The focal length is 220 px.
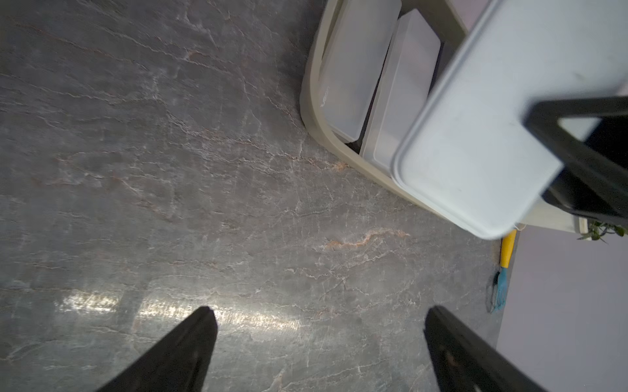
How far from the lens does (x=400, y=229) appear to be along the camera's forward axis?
0.375 meters

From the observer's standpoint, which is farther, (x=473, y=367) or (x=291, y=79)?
(x=291, y=79)

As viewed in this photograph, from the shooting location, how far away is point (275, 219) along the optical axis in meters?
0.259

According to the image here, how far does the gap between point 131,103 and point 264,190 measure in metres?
0.135

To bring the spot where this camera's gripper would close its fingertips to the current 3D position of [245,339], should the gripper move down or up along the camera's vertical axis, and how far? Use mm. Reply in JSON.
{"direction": "down", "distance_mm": 104}

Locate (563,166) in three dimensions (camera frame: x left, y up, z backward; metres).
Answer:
(-0.154, 0.016, -0.137)

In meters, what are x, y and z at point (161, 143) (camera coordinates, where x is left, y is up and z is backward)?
(0.140, 0.042, -0.199)

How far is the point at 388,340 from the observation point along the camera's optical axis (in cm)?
37.3

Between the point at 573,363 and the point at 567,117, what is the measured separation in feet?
2.501

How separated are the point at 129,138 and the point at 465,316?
675 millimetres

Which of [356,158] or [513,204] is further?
[356,158]

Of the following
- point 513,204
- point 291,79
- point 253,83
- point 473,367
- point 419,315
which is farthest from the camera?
point 419,315

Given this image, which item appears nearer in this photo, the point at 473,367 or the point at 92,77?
the point at 473,367

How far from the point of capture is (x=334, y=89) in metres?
0.253

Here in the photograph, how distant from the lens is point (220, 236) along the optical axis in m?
0.229

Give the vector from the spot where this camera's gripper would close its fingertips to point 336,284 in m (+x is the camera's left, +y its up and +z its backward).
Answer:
(-0.029, -0.069, -0.215)

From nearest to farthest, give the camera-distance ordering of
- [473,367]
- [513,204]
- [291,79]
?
[473,367] → [513,204] → [291,79]

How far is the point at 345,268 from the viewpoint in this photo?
317 millimetres

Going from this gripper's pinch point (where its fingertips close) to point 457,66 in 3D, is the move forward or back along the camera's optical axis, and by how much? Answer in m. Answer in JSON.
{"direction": "forward", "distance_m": 0.033}

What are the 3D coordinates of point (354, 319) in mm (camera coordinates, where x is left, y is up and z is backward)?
(-57, -178, -331)

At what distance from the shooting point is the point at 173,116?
20.2 cm

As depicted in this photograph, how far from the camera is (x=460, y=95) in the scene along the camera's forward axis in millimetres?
129

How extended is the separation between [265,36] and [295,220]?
197mm

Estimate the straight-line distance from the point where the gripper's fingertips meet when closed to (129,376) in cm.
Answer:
6.2

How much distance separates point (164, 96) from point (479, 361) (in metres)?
0.262

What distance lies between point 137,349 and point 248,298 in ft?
0.330

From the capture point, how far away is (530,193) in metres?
0.145
